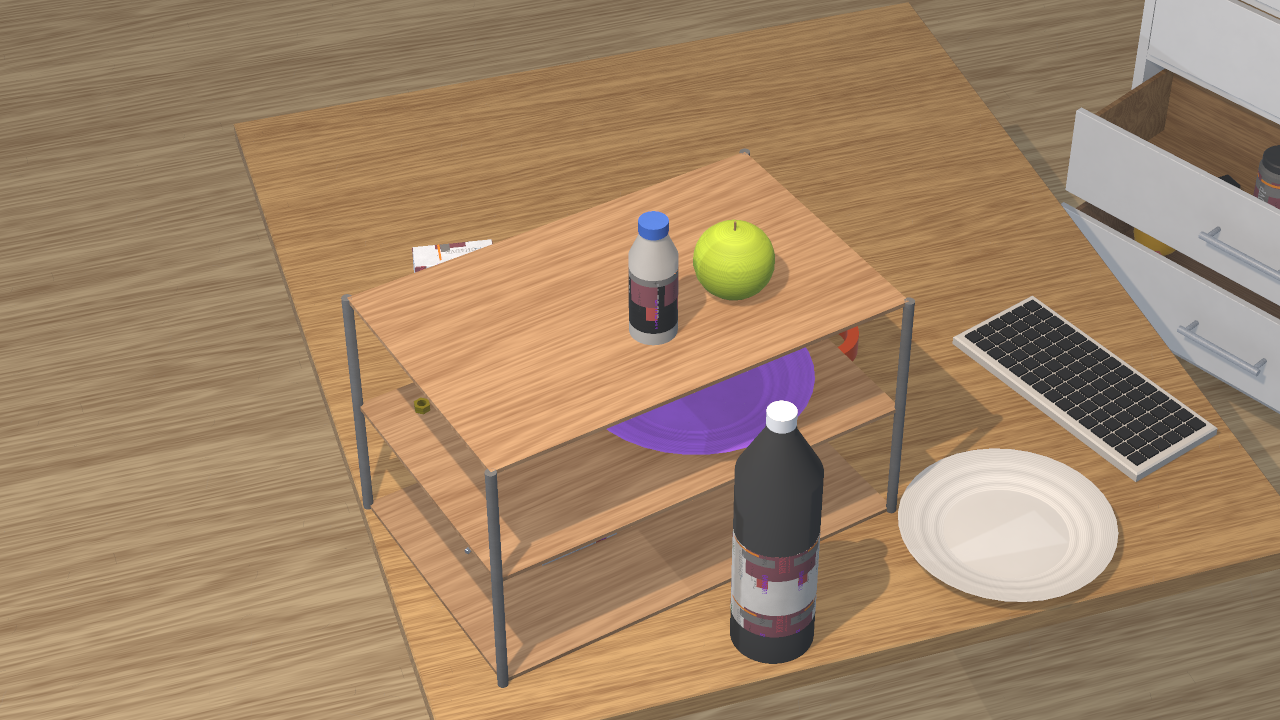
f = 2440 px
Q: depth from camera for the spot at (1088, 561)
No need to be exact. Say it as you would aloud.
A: two hundred sixty-two centimetres
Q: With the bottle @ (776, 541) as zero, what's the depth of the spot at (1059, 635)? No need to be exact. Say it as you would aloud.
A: one hundred ten centimetres
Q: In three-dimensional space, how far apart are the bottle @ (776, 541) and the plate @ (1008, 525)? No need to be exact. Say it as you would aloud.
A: thirty-eight centimetres
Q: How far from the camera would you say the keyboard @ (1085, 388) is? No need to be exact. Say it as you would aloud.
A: two hundred eighty-two centimetres
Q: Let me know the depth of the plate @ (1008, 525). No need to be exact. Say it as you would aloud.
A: two hundred sixty-seven centimetres
